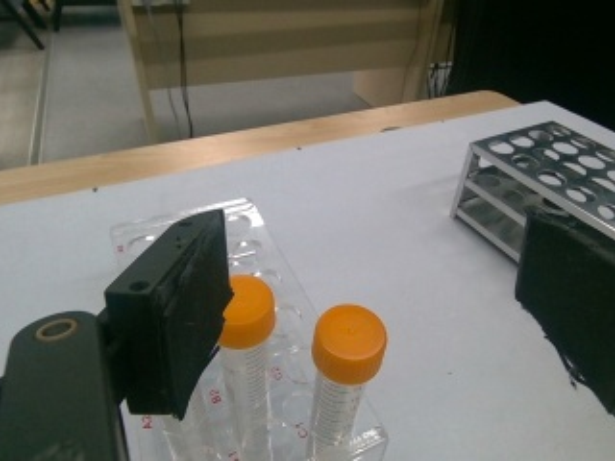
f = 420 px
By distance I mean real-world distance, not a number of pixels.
The distance separating point (x=225, y=214) and point (x=160, y=302) is roughly 178 mm.
The distance separating point (x=120, y=95) and point (x=120, y=350) is roughly 2552 mm.
The distance separating point (x=310, y=373) and point (x=562, y=423) is roughly 157 mm.
When point (x=120, y=350) and point (x=120, y=95) are compared by camera distance, the farther is point (x=120, y=95).
Out of point (x=310, y=373) and point (x=562, y=423), closest to the camera is point (x=310, y=373).
The distance from the camera to point (x=160, y=302) is 67 mm.
